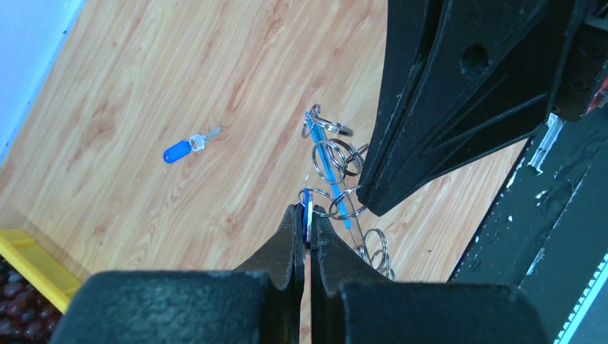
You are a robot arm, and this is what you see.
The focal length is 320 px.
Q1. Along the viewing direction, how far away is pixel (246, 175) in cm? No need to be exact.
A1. 44 cm

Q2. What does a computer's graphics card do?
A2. It processes and produces the images shown on the screen.

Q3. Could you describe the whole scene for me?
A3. Black gripper jaws reach in from the bottom, near a cluster of metal rings and blue pieces over a light wood-grain surface. A small blue and silver object lies apart on the surface, and a yellow-edged container with dark reddish round things sits at the left. A large black mechanical part comes in from the upper right, with a dark surface beyond the wood.

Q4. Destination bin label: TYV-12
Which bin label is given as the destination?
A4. The destination bin label is TYV-12.

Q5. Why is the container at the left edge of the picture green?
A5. It's yellow, not green.

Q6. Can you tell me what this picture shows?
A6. A black gripper holds something with metal rings and blue parts above a wood-grain surface, where a small blue-ended object lies on its own.

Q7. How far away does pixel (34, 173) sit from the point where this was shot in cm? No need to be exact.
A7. 54 cm

